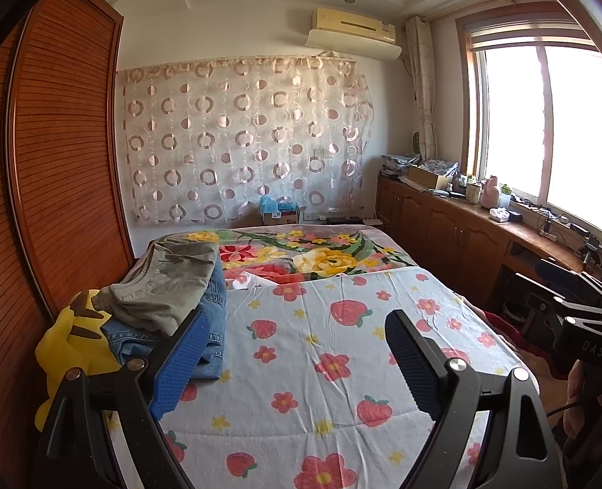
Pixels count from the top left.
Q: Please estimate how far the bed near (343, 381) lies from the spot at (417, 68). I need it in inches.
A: My estimate is 94.4 inches.
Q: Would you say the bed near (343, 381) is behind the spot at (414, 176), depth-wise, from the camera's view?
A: no
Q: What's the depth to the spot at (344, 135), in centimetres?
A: 200.5 centimetres.
